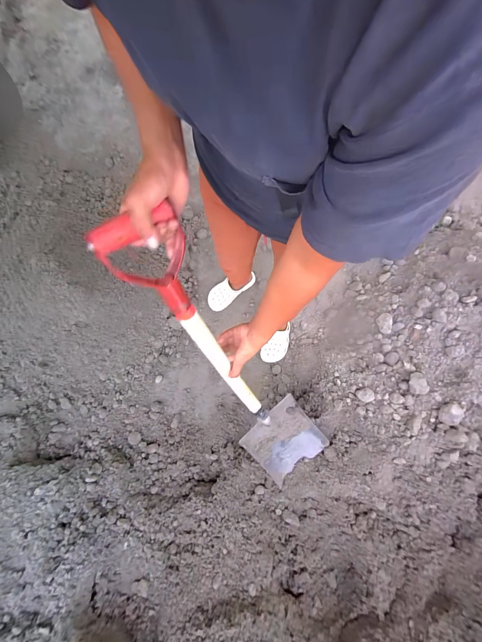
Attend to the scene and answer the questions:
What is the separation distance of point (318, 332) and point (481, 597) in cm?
90.9

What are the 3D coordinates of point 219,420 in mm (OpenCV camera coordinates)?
(-91, 427, 1181)

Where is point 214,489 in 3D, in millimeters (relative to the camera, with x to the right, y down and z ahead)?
(-99, 631, 1027)

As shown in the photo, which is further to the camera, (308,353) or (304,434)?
(308,353)

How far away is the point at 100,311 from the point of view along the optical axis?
1.077 meters

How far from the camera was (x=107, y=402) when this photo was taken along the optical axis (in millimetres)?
1191

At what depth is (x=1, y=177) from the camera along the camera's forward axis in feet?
5.160

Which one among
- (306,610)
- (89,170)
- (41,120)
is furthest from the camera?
(41,120)

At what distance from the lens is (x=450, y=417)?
0.917m

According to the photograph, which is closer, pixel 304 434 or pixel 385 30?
pixel 385 30

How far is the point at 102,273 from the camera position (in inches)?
42.87

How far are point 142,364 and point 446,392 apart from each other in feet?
3.891

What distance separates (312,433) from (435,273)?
0.849m

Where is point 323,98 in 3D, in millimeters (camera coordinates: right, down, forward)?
(51, -137, 169)

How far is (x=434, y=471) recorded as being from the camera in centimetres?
92.4

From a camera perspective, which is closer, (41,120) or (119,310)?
(119,310)

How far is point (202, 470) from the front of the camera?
1.118m

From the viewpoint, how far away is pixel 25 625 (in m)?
0.799

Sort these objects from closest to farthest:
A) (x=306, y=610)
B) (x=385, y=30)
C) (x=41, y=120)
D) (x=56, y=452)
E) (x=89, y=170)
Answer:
(x=385, y=30) < (x=306, y=610) < (x=56, y=452) < (x=89, y=170) < (x=41, y=120)

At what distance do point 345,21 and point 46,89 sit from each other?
8.079ft

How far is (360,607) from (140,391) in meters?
1.057

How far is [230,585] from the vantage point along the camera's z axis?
86.8 centimetres

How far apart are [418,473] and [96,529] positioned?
3.607ft
